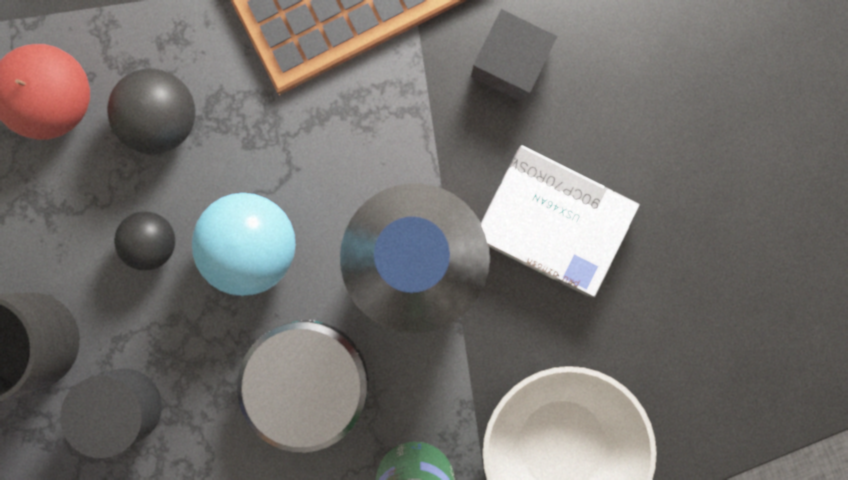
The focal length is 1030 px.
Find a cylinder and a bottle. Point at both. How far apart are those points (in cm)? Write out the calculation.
Cylinder: at (110, 412), depth ~ 65.2 cm
Bottle: at (414, 258), depth ~ 40.5 cm
Gap in the image plane ~ 22.1 cm
Depth gap = 65.2 - 40.5 = 24.7 cm
Distance = sqrt(gap in the image plane**2 + depth gap**2) = sqrt(22.1**2 + 24.7**2) = 33.1 cm
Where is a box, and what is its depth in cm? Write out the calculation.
Location: (557, 221)
Opposite edges: (497, 192), (616, 251)
Size in pixels = sqrt((616 - 497)**2 + (251 - 192)**2) = 133 px
Real size ~ 8.8 cm
Depth = focal length * real size / size in pixels = 1030 * 8.8 / 133 = 68.2 cm
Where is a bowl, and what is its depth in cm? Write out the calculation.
Location: (569, 430)
Opposite edges: (489, 423), (649, 423)
Size in pixels = 649 - 489 = 160 px
Real size ~ 10.4 cm
Depth = focal length * real size / size in pixels = 1030 * 10.4 / 160 = 67.0 cm
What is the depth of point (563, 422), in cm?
70.0
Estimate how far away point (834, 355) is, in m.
0.706
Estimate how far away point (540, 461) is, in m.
0.700
